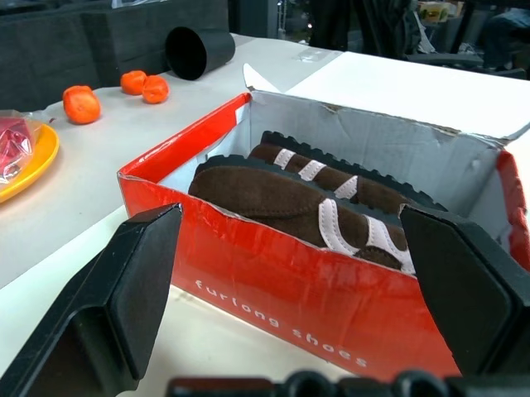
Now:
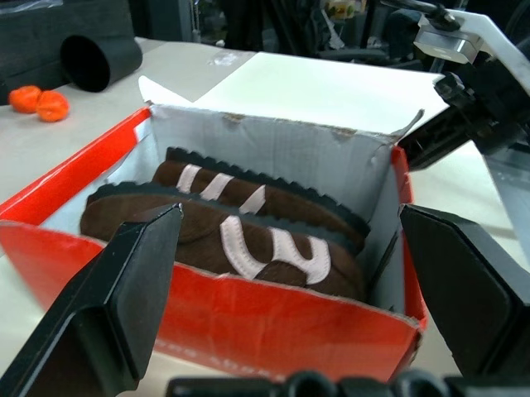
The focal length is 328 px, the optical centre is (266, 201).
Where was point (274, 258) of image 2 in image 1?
[368, 244]
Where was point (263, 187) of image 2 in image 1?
[356, 177]
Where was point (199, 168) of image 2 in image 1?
[293, 153]
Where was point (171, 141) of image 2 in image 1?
[265, 126]
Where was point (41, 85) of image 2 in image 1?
[146, 71]
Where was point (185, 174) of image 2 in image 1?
[279, 158]
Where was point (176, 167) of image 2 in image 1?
[273, 149]
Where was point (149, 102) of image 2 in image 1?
[251, 88]
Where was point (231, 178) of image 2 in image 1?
[324, 165]
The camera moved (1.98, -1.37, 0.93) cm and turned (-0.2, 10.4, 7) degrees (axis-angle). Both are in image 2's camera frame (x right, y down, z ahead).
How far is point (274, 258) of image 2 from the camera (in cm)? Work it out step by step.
Same point in image 1: (368, 244)
Lens distortion: small
With the camera's turn undone = (368, 244) rotated by (0.2, -10.4, -7) degrees = (310, 232)
Shift in x = 310 − 274 = 36 px
Pixels from centre = 310 − 266 = 44 px
Depth = (focal length × move right − pixels from centre × move ahead) ÷ shift = (328 × 1.98 − 44 × 0.93) ÷ 36 = (649.44 − 40.92) ÷ 36 = 608.52 ÷ 36 = 16.9 cm
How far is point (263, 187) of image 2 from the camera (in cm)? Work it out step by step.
Same point in image 1: (356, 177)
Lens distortion: small
With the camera's turn undone = (356, 177) rotated by (0.2, -10.4, -7) degrees = (291, 170)
Shift in x = 291 − 263 = 28 px
Pixels from centre = 291 − 266 = 25 px
Depth = (focal length × move right − pixels from centre × move ahead) ÷ shift = (328 × 1.98 − 25 × 0.93) ÷ 28 = (649.44 − 23.25) ÷ 28 = 626.19 ÷ 28 = 22.4 cm
